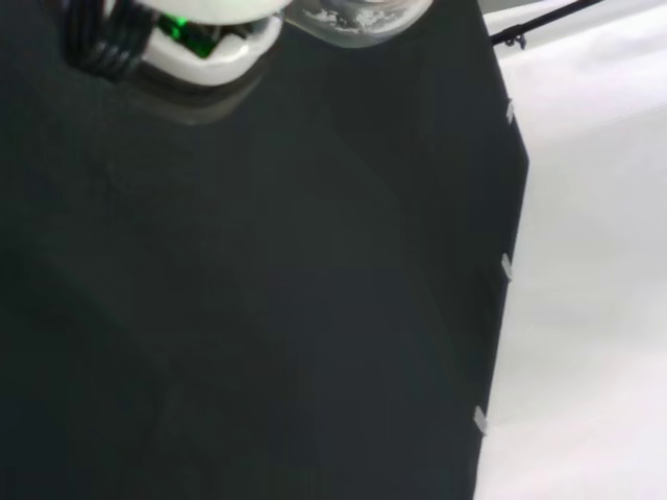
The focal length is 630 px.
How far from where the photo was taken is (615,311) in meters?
0.872

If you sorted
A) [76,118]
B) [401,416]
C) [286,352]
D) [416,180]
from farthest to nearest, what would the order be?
[416,180]
[401,416]
[286,352]
[76,118]

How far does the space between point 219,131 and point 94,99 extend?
9.9cm

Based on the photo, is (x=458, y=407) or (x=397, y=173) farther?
(x=458, y=407)

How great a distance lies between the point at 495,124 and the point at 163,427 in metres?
0.766

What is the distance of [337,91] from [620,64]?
0.840m

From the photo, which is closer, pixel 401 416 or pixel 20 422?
pixel 20 422

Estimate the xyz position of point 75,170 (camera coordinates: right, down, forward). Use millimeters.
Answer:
(-135, -42, 333)

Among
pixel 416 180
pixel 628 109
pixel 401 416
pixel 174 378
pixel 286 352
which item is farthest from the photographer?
pixel 628 109

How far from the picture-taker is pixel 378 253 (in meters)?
0.619

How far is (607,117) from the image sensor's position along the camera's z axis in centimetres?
112.0

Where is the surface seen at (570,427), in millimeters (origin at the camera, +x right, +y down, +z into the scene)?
(290, 219, 795)

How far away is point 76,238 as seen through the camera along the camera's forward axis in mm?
329

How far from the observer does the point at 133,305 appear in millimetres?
358

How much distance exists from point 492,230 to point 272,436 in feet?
1.889

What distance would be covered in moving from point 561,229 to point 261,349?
69.1cm

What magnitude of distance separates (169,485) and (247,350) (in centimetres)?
10.2

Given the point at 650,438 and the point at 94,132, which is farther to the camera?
the point at 650,438

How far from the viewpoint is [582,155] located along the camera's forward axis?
1085 millimetres

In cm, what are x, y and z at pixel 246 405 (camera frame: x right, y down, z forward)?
(-6.1, 10.6, 43.4)

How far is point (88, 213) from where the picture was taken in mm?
337

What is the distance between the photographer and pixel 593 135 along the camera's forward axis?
43.52 inches

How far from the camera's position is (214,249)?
418 millimetres
